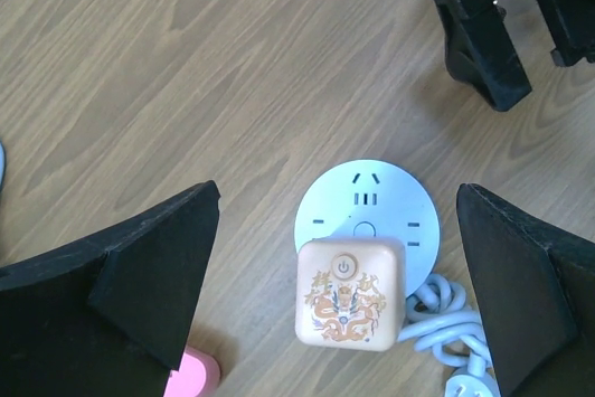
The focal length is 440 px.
Input: If each object's y is its pixel distance from the top edge of the image, which is farther from zero, the power button at column 345, row 266 or the round white plastic socket disc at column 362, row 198?
Output: the power button
Input: Suppose the gripper picks items starting from the bottom of the frame and working up. Which of the round white plastic socket disc or the power button at column 345, row 266 does it pick second?
Output: the round white plastic socket disc
